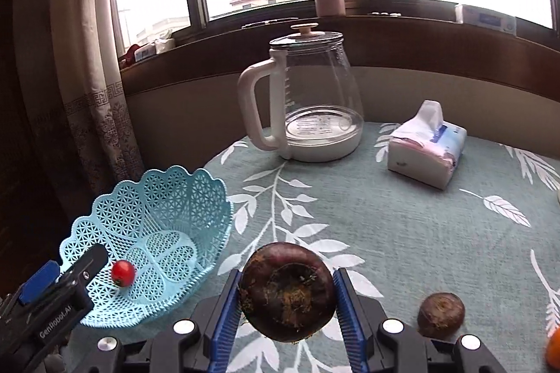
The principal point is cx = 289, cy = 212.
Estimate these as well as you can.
Hey, could you tell me where the tissue pack sits relative to the gripper camera? Give me x, y, z in centimeters, with the axes defined as x right, y up, z backward.
=> (17.6, 6.6, -30.7)
